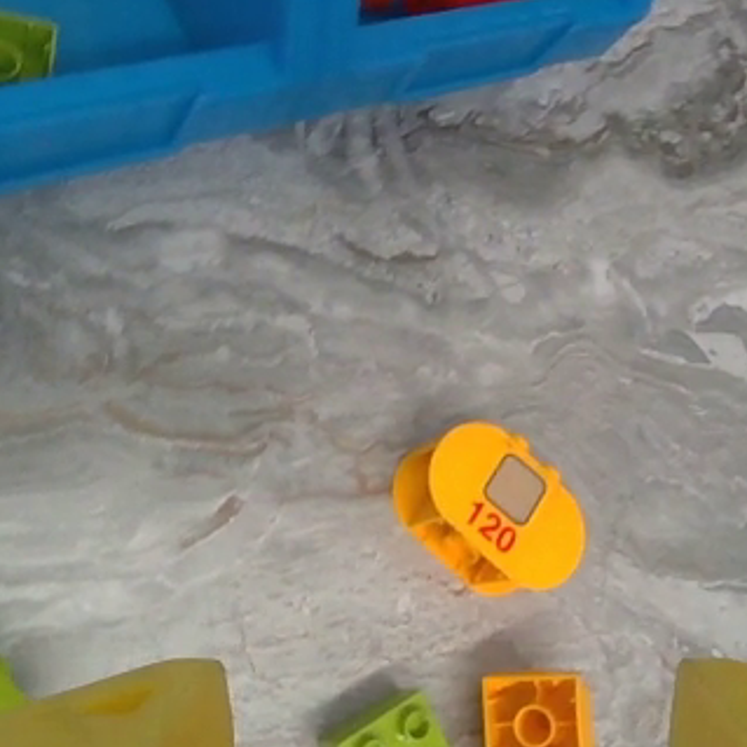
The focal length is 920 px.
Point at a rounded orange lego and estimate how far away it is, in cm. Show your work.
Pixel: (490, 509)
Opposite edges: (429, 447), (564, 581)
Apparent size = sqrt((564 - 429)**2 + (581 - 447)**2) = 190 px
True size ~ 6.3 cm
Depth = focal length * true size / apparent size = 920 * 6.3 / 190 = 30.5 cm
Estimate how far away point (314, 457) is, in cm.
31.1
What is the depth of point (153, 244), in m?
0.307
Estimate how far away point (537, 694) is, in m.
0.296
